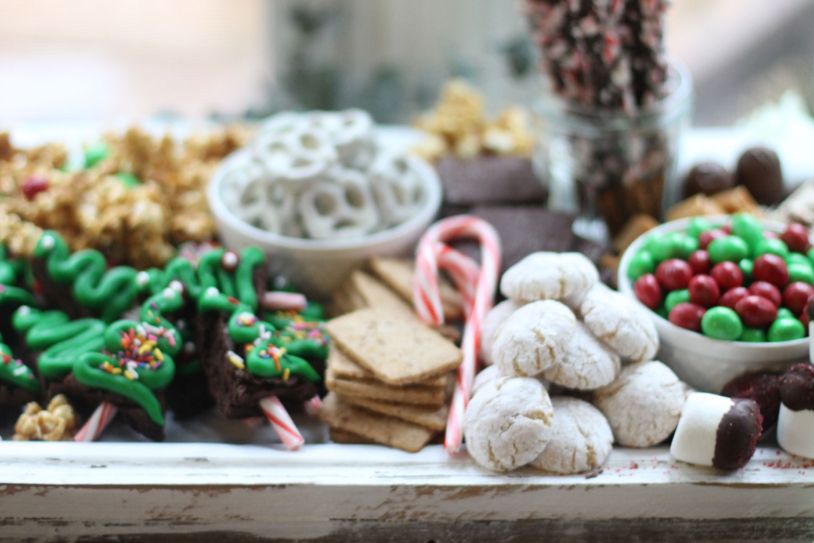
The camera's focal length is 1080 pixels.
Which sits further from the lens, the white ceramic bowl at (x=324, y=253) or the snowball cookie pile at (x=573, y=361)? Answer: the white ceramic bowl
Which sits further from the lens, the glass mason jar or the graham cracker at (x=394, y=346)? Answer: the glass mason jar
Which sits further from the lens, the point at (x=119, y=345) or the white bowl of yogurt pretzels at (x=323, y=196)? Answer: the white bowl of yogurt pretzels at (x=323, y=196)
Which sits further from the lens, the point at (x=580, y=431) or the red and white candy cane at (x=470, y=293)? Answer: the red and white candy cane at (x=470, y=293)
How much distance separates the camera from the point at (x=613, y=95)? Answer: 676 millimetres
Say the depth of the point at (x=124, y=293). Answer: 618 millimetres
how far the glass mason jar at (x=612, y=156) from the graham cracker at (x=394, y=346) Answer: 207 millimetres
